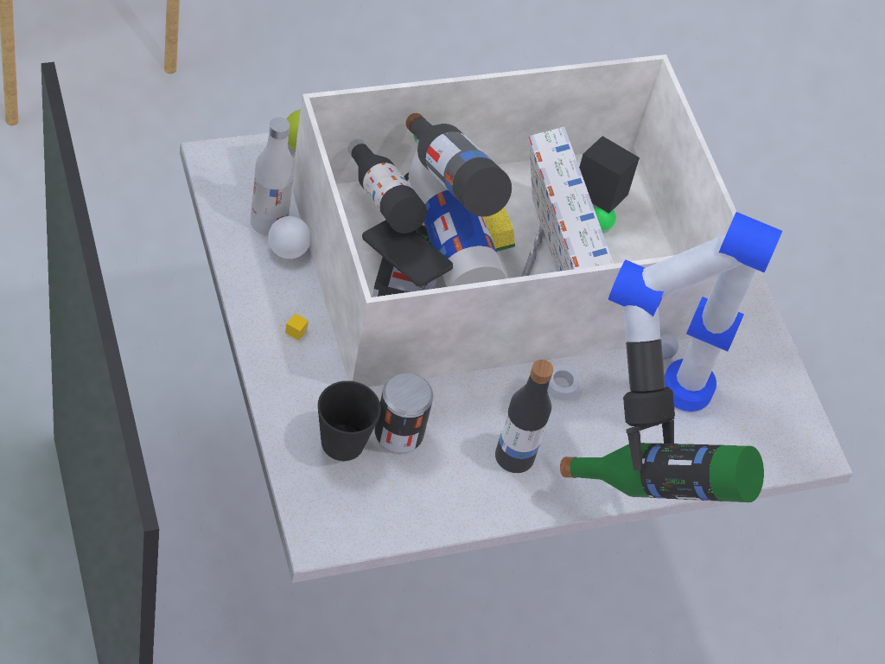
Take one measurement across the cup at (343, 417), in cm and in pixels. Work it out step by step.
Real span ≈ 11.4 cm
Endpoints: (326, 453), (361, 383)
Apparent span = sqrt((361 - 326)^2 + (453 - 383)^2) = 78 px
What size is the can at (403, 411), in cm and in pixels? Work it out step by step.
Real span ≈ 12.4 cm
Endpoints: (394, 452), (412, 373)
Apparent span = sqrt((412 - 394)^2 + (452 - 373)^2) = 81 px
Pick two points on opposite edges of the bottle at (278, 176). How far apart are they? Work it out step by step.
Real span ≈ 5.8 cm
Endpoints: (255, 174), (293, 178)
Apparent span = sqrt((293 - 255)^2 + (178 - 174)^2) = 38 px
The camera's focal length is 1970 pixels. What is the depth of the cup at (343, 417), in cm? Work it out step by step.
Depth = focal length * real span / apparent span = 1970 * 11.4 / 78 = 287.9 cm
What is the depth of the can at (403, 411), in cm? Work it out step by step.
Depth = focal length * real span / apparent span = 1970 * 12.4 / 81 = 301.6 cm
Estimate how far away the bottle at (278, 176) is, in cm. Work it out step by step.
Depth = focal length * real span / apparent span = 1970 * 5.8 / 38 = 300.7 cm
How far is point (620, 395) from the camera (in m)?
3.022
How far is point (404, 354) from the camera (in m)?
2.919
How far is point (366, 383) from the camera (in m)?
2.956
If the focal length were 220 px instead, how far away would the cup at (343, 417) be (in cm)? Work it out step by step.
Depth = focal length * real span / apparent span = 220 * 11.4 / 78 = 32.2 cm
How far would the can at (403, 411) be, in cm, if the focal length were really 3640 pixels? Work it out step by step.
Depth = focal length * real span / apparent span = 3640 * 12.4 / 81 = 557.2 cm
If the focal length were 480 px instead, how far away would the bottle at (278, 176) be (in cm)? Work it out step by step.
Depth = focal length * real span / apparent span = 480 * 5.8 / 38 = 73.3 cm
